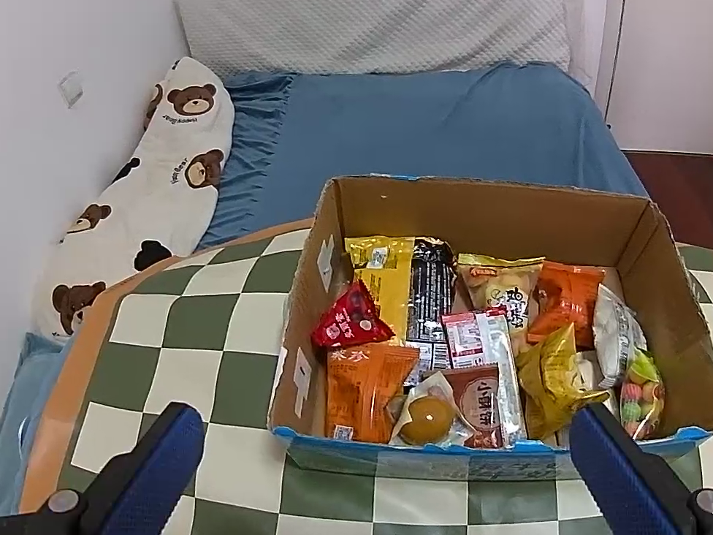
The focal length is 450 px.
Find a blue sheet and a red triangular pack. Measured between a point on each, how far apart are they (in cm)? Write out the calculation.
Blue sheet: at (418, 129), depth ≈ 130.0 cm
Red triangular pack: at (350, 323), depth ≈ 37.3 cm
Gap across the image ≈ 48.9 cm
Depth gap = 130.0 − 37.3 = 92.7 cm
Total distance = √(gap across the image² + depth gap²) = √(48.9² + 92.7²) = 104.8 cm
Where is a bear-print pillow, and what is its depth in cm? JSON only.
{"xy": [147, 217], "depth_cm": 103.8}
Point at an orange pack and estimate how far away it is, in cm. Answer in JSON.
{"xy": [367, 389], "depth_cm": 35.6}
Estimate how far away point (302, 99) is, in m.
1.469
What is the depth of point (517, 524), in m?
0.323
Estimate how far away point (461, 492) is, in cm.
34.3
